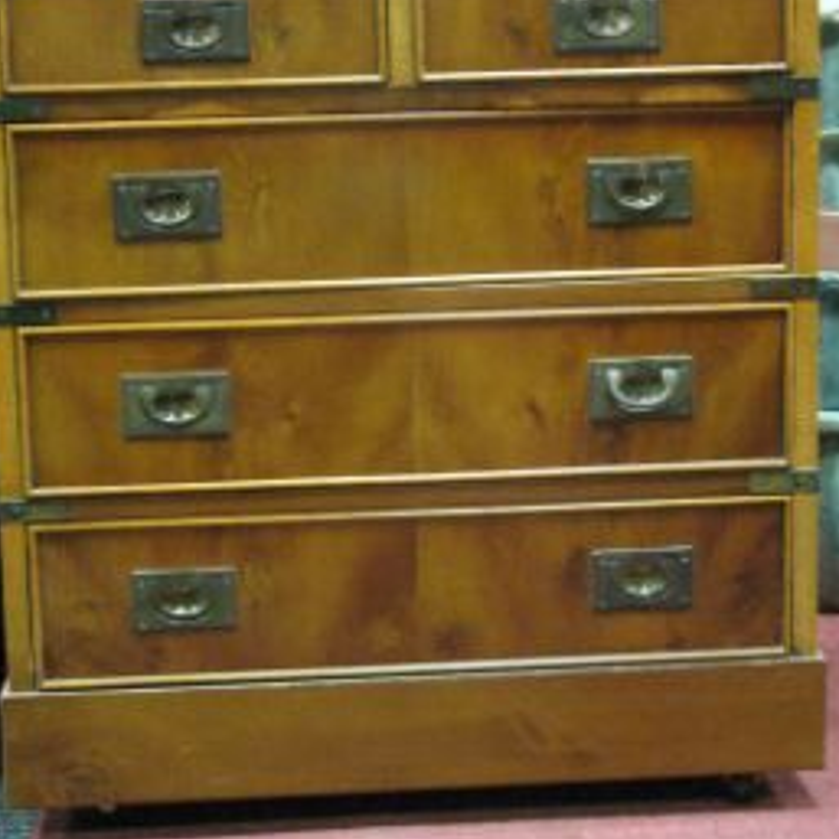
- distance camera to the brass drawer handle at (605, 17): 74.4 in
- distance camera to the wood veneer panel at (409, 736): 76.0 in
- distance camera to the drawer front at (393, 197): 74.7 in
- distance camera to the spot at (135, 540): 75.5 in
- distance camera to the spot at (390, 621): 76.0 in
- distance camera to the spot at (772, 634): 76.7 in
